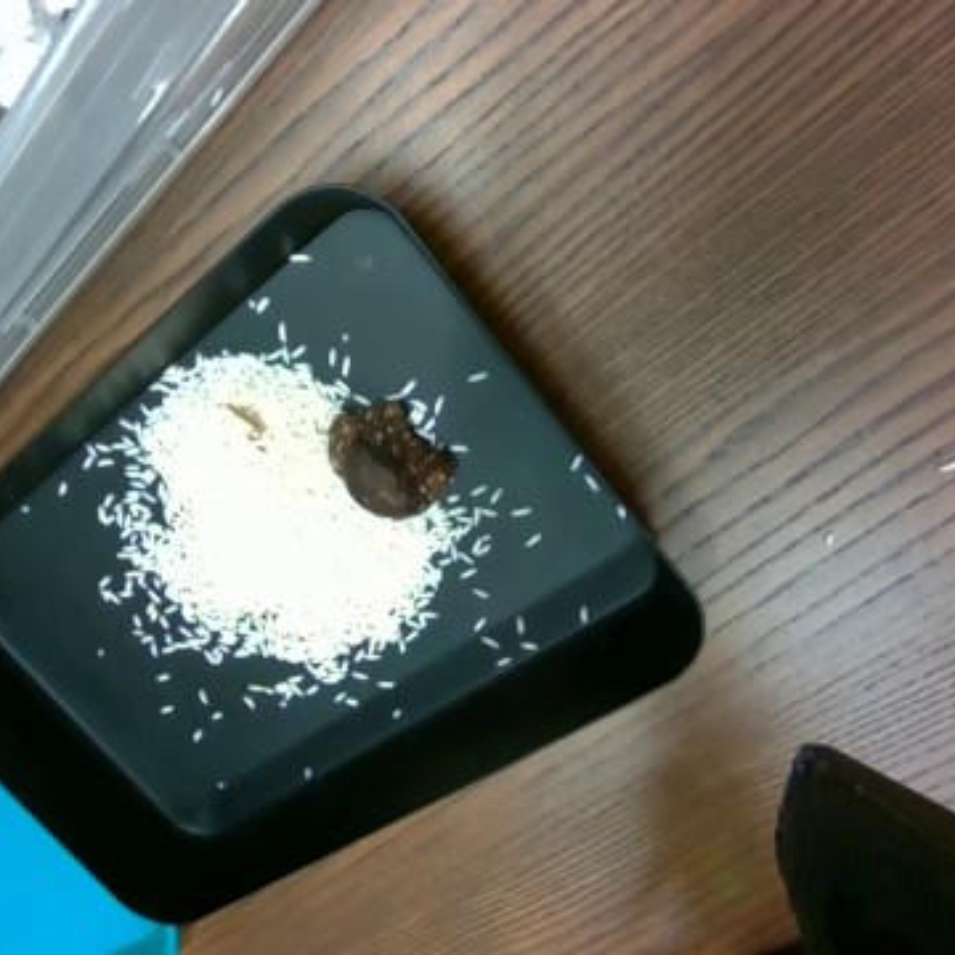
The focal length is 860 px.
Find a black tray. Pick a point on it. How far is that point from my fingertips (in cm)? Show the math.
Where the fingertips would meet: pixel (361, 790), depth ≈ 9.5 cm
Black tray: pixel (192, 821), depth ≈ 38.7 cm
Forward = object depth - fingertip depth = 38.7 - 9.5 = 29.2 cm
Right of the fingertips ≈ -7.7 cm
Down from the fingertips ≈ 12.1 cm
Total distance = √(forward² + right² + down²) = √(29.2² + (-7.7)² + 12.1²) = 32.5 cm
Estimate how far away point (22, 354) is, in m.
0.318
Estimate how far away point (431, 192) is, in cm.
26.8
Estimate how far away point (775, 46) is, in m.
0.235
